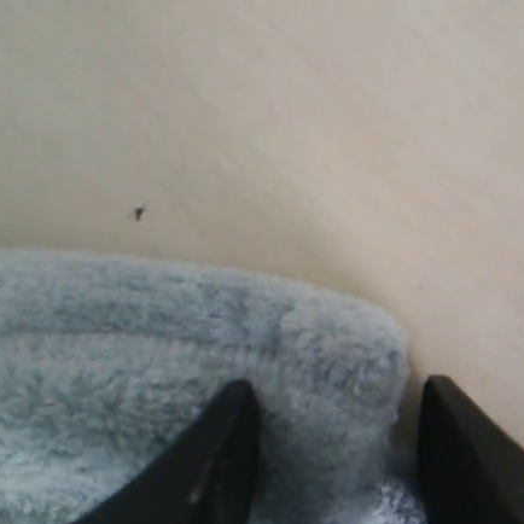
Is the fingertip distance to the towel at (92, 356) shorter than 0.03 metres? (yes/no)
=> no
